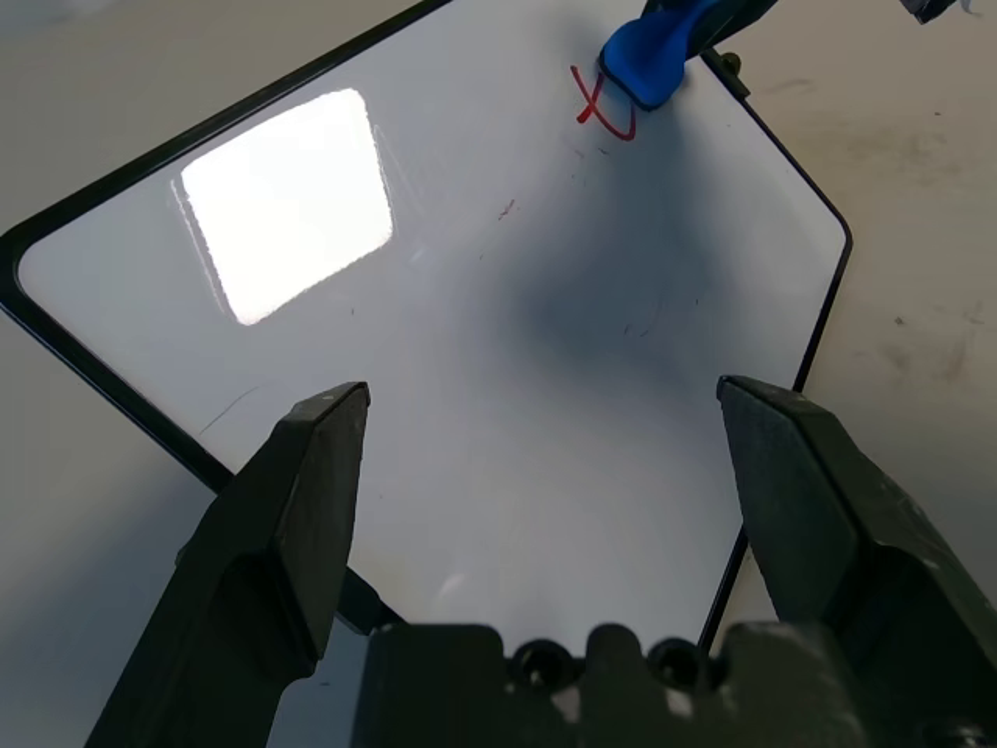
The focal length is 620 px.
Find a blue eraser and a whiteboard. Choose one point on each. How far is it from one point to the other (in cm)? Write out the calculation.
Blue eraser: at (642, 58), depth ≈ 26.0 cm
Whiteboard: at (455, 226), depth ≈ 19.5 cm
Difference across the image ≈ 11.6 cm
Depth difference = 26.0 - 19.5 = 6.5 cm
Total distance = √(difference across the image² + depth difference²) = √(11.6² + 6.5²) = 13.3 cm
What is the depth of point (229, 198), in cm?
16.2
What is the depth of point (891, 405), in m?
0.24
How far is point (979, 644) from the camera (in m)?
0.07
